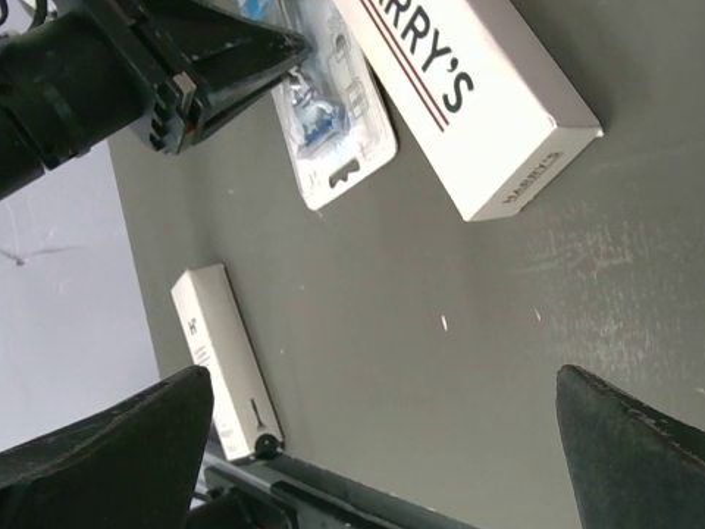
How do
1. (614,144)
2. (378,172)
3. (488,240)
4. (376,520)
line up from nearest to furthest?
(614,144), (488,240), (378,172), (376,520)

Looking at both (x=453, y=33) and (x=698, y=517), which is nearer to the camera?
(x=698, y=517)

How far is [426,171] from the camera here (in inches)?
11.71

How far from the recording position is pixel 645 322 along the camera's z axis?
213mm

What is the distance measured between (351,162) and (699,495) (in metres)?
0.288

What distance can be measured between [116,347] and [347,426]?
52.0 cm

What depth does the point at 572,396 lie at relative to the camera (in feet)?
0.431

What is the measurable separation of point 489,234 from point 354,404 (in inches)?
6.94

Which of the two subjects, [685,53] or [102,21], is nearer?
[685,53]

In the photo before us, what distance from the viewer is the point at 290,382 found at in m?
0.463

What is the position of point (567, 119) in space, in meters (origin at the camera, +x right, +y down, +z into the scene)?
(0.077, -0.051, 0.202)

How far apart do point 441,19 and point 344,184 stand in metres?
0.140

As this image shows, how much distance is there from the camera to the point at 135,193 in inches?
27.26

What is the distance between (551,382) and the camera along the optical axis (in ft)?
0.832

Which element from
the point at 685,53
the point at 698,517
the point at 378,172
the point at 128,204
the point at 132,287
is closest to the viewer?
the point at 698,517

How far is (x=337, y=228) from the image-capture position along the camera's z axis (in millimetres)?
371

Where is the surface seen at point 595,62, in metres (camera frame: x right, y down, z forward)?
(0.091, -0.076, 0.213)

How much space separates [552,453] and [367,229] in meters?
0.163

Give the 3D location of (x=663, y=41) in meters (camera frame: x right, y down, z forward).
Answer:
(0.106, -0.076, 0.193)

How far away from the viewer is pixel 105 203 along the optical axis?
81.6 cm

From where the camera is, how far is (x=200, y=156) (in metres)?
0.522

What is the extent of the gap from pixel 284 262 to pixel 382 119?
157 millimetres

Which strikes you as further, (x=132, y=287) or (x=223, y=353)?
(x=132, y=287)
